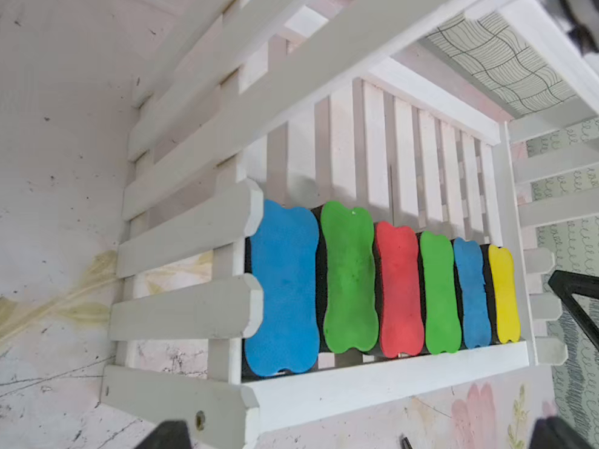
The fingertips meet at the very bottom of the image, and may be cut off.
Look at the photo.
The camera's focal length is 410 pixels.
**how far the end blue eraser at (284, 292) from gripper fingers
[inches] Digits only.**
3.7

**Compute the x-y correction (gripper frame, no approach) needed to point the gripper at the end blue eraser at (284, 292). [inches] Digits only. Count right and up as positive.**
-1.3, -0.9

